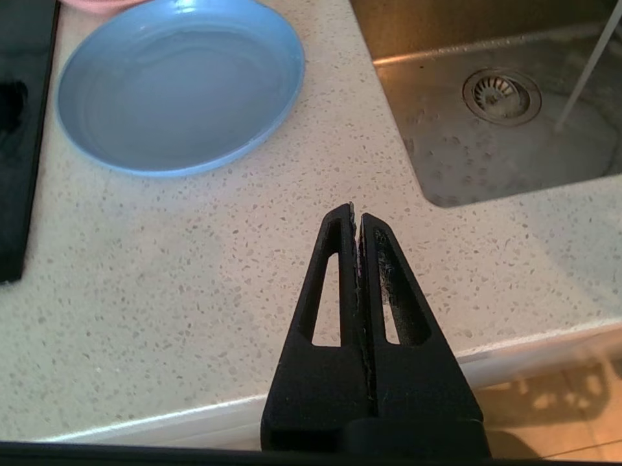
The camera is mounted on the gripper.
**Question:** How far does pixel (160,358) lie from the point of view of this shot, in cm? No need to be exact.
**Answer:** 26 centimetres

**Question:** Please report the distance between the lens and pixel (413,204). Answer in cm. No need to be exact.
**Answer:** 30 centimetres

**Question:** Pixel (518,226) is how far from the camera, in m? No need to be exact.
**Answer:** 0.28 metres

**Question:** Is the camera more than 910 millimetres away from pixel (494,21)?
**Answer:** No

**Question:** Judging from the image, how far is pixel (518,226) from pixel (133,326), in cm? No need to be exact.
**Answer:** 26 centimetres

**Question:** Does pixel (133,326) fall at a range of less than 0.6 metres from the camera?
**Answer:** Yes

